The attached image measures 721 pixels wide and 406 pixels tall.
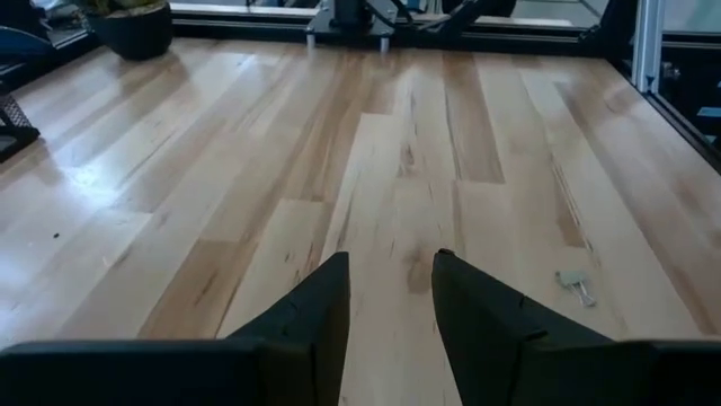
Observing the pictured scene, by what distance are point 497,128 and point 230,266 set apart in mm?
282

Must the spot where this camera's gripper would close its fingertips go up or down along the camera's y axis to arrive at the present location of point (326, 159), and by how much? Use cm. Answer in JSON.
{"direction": "up", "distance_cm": 6.1}

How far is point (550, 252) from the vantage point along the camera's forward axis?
0.244 metres

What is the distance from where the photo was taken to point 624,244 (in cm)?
25.0

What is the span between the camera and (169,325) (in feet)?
0.672

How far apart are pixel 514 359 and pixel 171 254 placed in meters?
0.238

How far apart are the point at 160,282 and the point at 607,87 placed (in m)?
0.509

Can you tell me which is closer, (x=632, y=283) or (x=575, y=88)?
(x=632, y=283)

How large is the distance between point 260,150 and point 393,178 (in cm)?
12.6

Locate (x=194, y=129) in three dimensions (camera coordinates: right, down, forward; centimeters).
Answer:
(-16.8, -7.7, 36.3)

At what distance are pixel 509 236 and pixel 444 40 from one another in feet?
1.213

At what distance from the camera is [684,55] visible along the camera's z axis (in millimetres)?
483

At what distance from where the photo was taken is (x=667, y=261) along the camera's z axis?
0.239 metres

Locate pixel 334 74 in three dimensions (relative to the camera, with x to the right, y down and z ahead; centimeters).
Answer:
(-3.7, -16.6, 46.0)

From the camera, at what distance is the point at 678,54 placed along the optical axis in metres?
0.484

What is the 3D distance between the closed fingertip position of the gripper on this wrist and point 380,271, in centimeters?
12.5

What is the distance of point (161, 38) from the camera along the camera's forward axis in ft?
1.628

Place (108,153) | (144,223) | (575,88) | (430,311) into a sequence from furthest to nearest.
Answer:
(575,88) → (108,153) → (144,223) → (430,311)

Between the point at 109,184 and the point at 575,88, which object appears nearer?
the point at 109,184

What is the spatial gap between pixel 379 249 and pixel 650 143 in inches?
11.61

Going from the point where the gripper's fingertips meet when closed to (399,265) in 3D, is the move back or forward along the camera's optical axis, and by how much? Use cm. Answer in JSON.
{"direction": "forward", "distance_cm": 12.7}

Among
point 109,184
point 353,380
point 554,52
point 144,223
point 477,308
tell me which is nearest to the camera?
point 477,308

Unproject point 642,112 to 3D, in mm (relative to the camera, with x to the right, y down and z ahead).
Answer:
(303, -102, 391)

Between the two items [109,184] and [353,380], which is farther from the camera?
[109,184]

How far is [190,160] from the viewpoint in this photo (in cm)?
32.3

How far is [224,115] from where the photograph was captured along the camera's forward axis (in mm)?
382

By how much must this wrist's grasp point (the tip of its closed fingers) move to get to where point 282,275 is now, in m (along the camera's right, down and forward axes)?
(-0.061, 0.024, 0.121)
